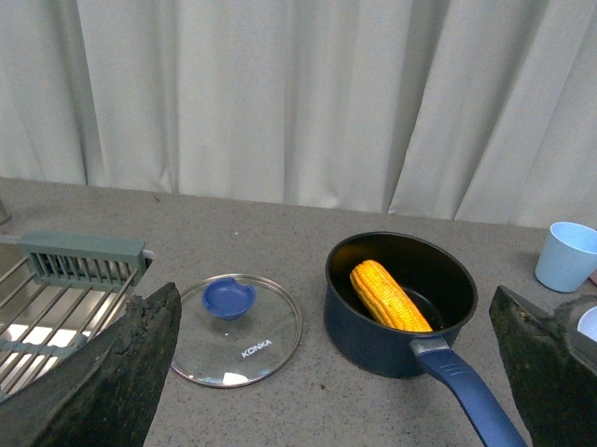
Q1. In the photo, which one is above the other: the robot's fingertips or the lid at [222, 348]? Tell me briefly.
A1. The robot's fingertips appear above the lid at [222, 348] in the photo.

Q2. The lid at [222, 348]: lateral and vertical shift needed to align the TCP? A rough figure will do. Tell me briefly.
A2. Just 4 inches to the left and 11 inches down.

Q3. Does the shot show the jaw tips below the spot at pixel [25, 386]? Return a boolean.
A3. False.

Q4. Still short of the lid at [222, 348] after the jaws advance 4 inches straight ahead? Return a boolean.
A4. true

